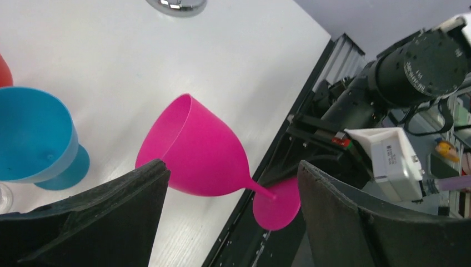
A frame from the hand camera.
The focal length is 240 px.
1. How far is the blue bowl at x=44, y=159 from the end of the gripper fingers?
approx. 11.0 in
